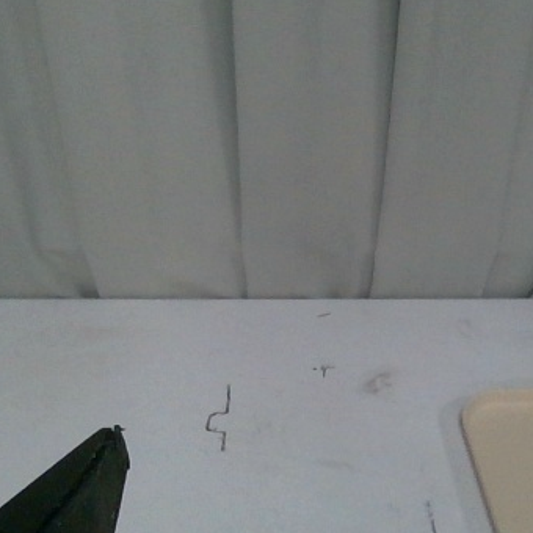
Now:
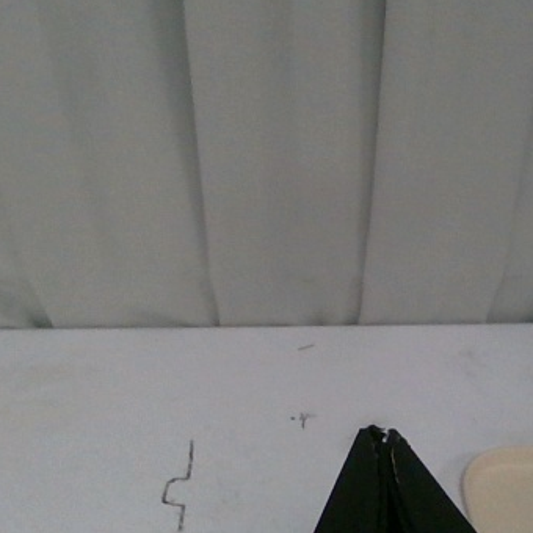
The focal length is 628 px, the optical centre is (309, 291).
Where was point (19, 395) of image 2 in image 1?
[76, 350]
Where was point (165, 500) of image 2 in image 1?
[208, 428]
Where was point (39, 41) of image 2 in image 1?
[114, 43]
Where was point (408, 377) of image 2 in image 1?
[414, 339]
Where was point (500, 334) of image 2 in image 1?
[494, 307]
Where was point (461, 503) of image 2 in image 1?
[461, 433]
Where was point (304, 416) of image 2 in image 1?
[325, 367]
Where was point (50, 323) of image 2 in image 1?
[98, 294]
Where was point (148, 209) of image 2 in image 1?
[193, 188]
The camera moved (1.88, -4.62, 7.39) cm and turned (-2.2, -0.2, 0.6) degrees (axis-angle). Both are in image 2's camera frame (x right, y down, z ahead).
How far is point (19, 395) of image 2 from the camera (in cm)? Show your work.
In image 1: (76, 350)
Lens distortion: small
Without the rotation = (76, 350) rotated by (2.2, 0.2, -0.6) degrees = (80, 328)
Shift in y = 328 - 395 = -67 px
Pixels from centre = 328 - 291 = 37 px
Depth = (focal length * move down - pixels from centre * move ahead) / shift = (628 * (-4.62) - 37 * 7.39) / (-67) = (-2901.36 - 273.43) / (-67) = -3174.79 / (-67) = 47.4 cm
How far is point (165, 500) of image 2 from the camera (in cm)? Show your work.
In image 1: (208, 428)
Lens distortion: small
Without the rotation = (208, 428) rotated by (2.2, 0.2, -0.6) degrees = (212, 404)
Shift in y = 404 - 500 = -96 px
Pixels from centre = 404 - 291 = 113 px
Depth = (focal length * move down - pixels from centre * move ahead) / shift = (628 * (-4.62) - 113 * 7.39) / (-96) = (-2901.36 - 835.07) / (-96) = -3736.43 / (-96) = 38.9 cm
